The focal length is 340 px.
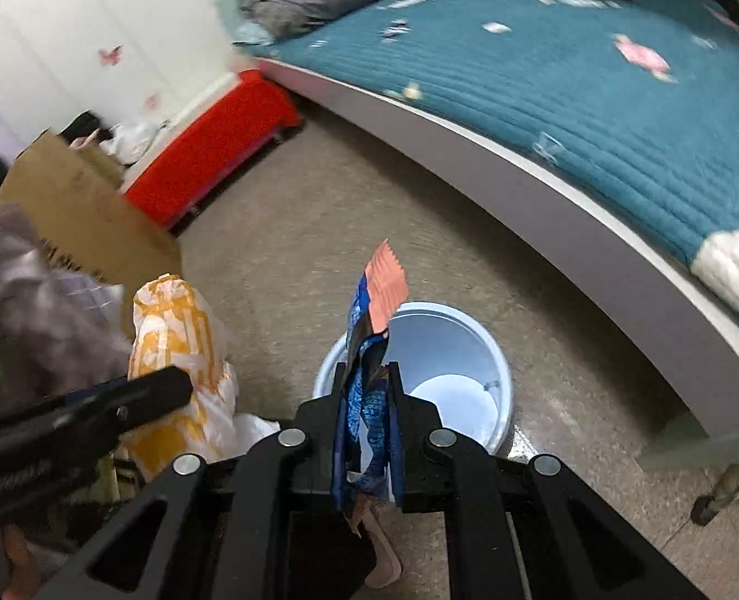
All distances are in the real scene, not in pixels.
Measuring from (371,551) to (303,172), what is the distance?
117.7 centimetres

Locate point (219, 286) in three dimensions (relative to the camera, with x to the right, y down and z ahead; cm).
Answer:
(-50.5, -4.4, 106.6)

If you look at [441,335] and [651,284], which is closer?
[651,284]

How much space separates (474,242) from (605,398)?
44.7 cm

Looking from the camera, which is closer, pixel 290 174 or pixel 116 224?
pixel 116 224

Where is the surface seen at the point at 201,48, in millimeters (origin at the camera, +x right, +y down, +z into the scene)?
(-783, -1160, 1110)

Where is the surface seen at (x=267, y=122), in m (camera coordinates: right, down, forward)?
(-0.427, -0.740, 1.240)

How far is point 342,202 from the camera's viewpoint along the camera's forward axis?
3.279 feet

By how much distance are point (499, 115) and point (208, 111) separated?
1.231m

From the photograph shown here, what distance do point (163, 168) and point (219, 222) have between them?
0.346 m

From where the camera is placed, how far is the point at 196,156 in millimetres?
1178

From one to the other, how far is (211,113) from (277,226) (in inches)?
23.11

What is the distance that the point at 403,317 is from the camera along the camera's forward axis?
0.446m

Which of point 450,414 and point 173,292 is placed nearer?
point 173,292

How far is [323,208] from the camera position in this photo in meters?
1.022

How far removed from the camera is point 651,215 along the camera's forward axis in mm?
187

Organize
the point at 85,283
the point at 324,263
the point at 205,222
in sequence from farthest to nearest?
the point at 205,222 > the point at 324,263 > the point at 85,283

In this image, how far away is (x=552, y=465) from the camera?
6.4 centimetres

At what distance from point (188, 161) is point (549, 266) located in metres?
1.337

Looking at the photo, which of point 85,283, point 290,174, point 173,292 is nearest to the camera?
point 173,292

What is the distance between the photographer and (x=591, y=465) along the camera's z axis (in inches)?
17.43

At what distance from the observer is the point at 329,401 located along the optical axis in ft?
0.307

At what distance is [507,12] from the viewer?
43.2 cm
